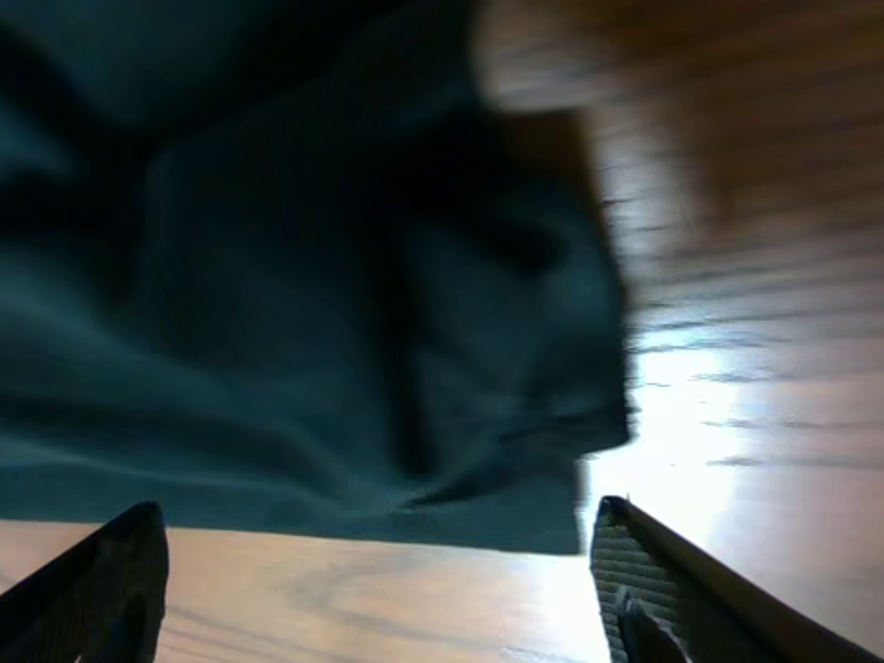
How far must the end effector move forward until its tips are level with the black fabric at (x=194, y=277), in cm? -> That'd be 4.7 cm.
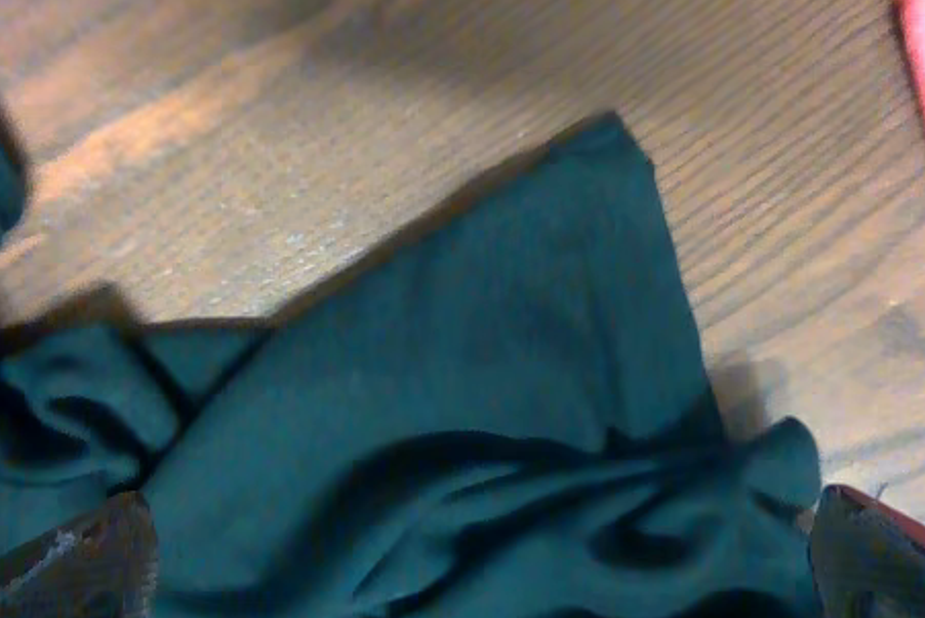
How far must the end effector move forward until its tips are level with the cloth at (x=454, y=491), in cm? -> That'd be 10.8 cm.
